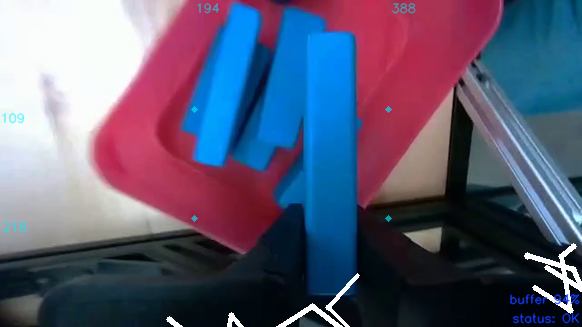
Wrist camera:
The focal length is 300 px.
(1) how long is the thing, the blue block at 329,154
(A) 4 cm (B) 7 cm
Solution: B
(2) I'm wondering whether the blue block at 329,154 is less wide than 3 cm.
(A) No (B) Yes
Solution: B
